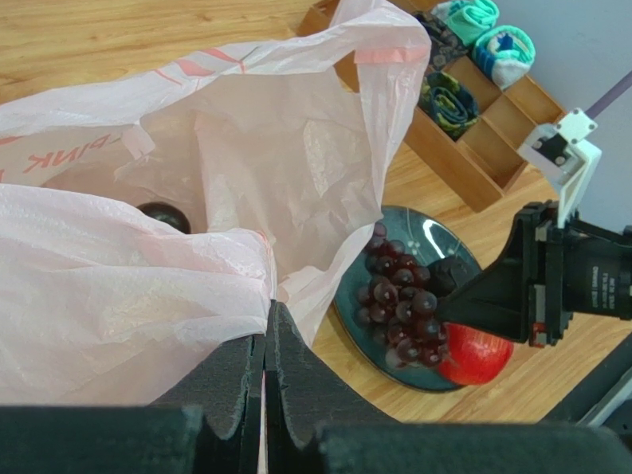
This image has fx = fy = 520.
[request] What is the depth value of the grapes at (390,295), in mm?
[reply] 494
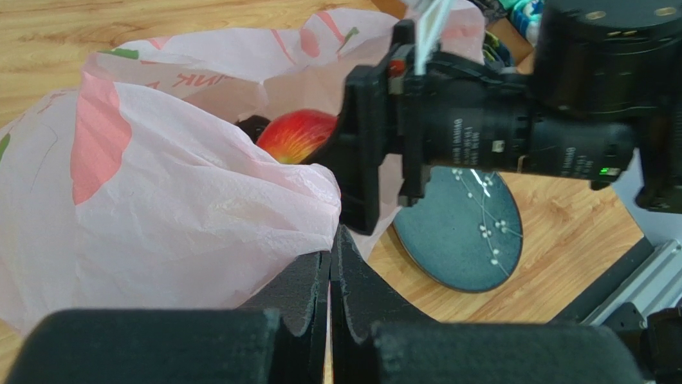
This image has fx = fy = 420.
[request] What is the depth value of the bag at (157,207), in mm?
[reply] 129
